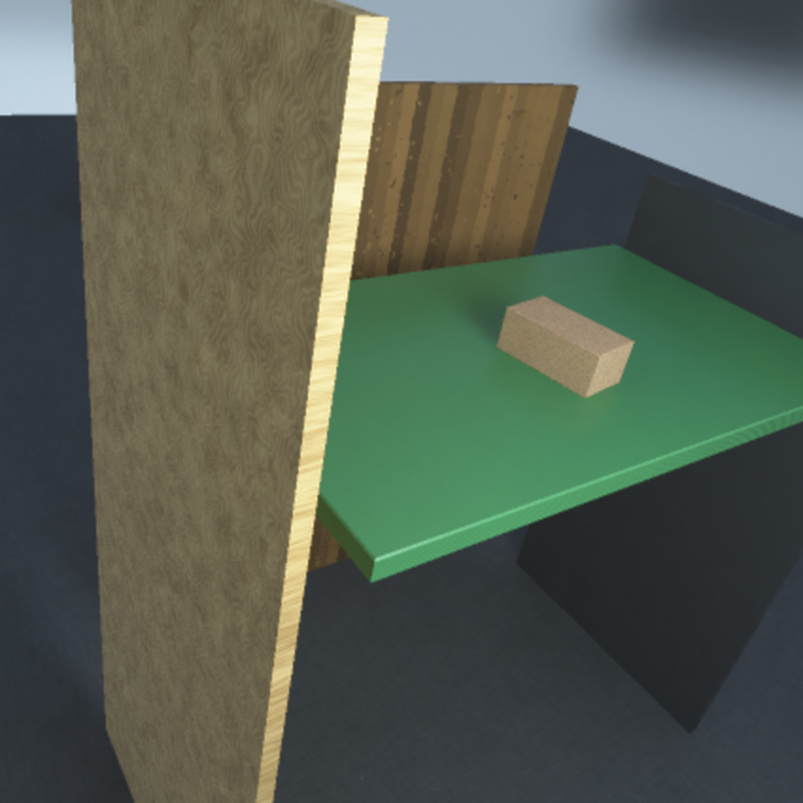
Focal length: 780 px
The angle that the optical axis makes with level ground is 32°.
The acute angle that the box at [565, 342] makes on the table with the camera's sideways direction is 46°.
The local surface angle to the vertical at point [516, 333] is 0°.
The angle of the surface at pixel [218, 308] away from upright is 0°.
